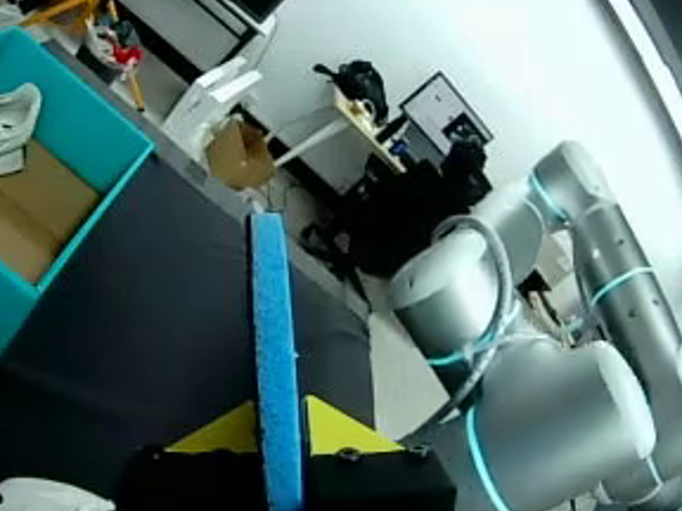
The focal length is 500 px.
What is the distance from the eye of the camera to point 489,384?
346 millimetres

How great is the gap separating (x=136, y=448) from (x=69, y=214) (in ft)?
1.168

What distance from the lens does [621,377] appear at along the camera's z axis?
0.904 feet

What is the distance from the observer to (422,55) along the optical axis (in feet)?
9.668

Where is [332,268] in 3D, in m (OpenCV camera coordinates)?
(-0.049, 0.079, 2.996)

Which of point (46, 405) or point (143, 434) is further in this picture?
point (143, 434)

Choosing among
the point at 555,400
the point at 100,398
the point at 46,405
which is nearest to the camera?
the point at 555,400

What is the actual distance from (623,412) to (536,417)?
5.8 cm

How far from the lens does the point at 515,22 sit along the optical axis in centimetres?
281.5

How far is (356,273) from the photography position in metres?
3.196

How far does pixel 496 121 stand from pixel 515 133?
170 mm

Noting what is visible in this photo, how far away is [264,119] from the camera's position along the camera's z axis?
10.468 ft

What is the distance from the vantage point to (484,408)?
32.8 cm

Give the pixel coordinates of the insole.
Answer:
(275, 341)

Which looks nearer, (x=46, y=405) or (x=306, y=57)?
(x=46, y=405)

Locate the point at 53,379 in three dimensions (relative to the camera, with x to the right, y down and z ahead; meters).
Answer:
(-0.325, 0.151, 0.496)

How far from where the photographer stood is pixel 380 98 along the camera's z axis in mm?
2946

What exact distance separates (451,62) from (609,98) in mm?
1246
